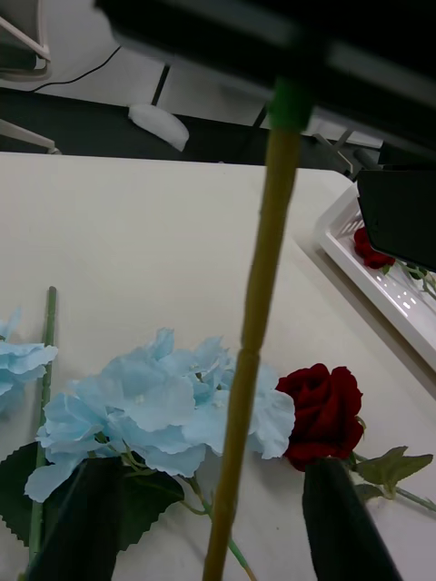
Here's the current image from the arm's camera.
foreground pick, the spot at (80,389) vs the spot at (101,327)	The spot at (80,389).
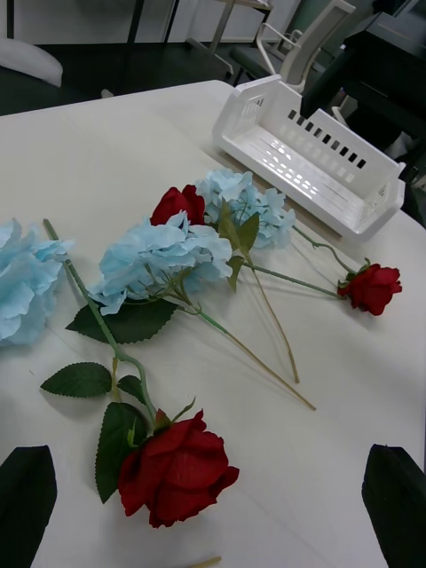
foreground pick, the spot at (71,277) vs the spot at (116,260)	The spot at (116,260).
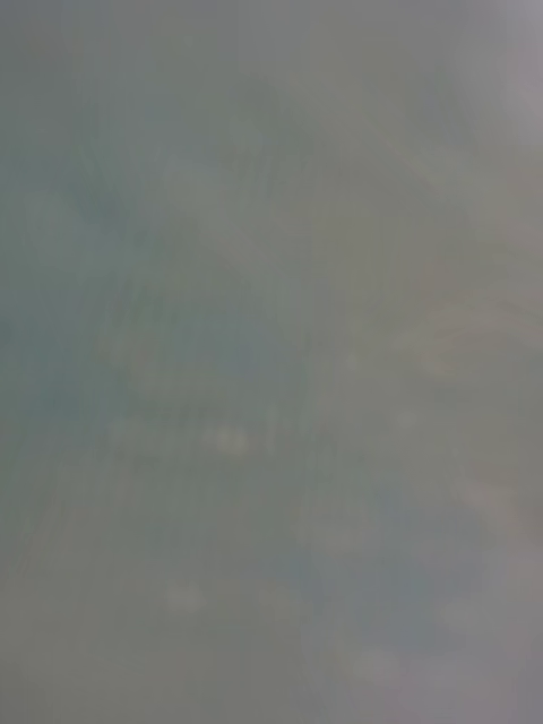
foreground pick, the spot at (462,603) vs the spot at (220,101)	The spot at (462,603).
